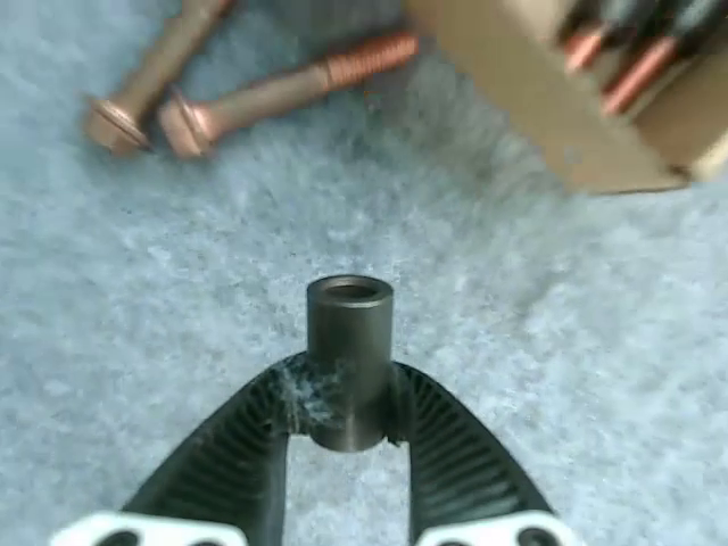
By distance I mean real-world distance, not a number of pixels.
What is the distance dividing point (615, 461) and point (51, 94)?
216 mm

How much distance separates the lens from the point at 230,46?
151mm

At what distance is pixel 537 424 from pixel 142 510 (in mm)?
136

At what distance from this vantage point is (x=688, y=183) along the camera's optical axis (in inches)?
4.65

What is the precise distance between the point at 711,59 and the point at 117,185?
18.0cm

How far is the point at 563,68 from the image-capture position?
11.3cm

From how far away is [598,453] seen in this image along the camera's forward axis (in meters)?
0.180

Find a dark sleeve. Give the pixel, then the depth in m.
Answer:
(349,342), 0.103 m

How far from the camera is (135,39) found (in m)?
0.148

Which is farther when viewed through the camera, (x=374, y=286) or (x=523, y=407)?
(x=523, y=407)

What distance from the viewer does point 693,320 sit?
178mm

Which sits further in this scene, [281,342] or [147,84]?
[281,342]

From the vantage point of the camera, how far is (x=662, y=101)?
0.155 m

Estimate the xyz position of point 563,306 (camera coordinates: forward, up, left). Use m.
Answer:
(0.172, -0.011, -0.063)

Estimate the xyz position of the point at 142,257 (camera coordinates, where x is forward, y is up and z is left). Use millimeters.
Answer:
(157, 5, 71)

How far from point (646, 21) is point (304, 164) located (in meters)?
0.109

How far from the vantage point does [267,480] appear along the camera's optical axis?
8.7 cm

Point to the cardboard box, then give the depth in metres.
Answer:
[535,102], 0.136 metres

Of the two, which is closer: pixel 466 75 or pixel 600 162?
pixel 600 162
